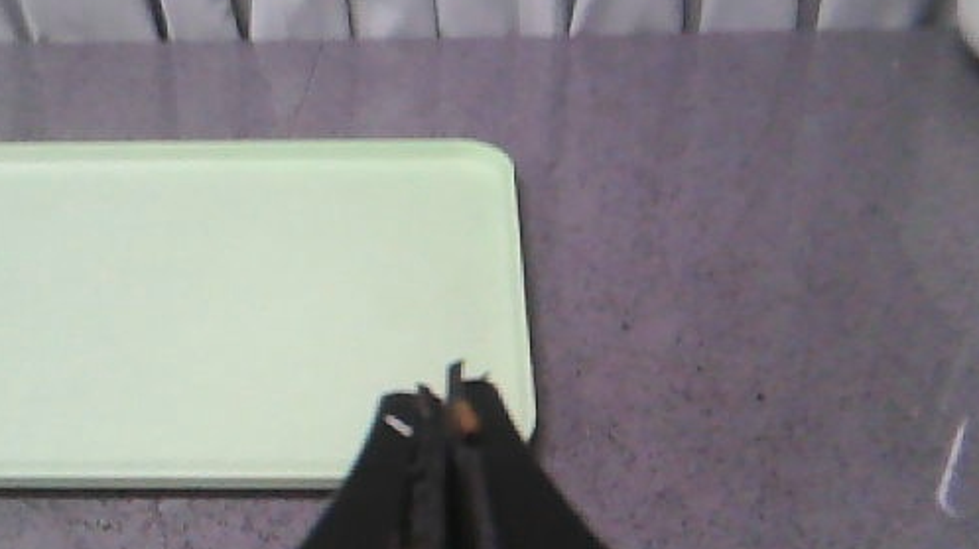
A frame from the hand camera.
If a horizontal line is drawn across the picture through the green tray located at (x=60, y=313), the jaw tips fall below it.
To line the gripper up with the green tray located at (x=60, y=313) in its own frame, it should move 17.5 cm left and 14.0 cm down.
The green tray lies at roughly 45.5 cm from the camera.
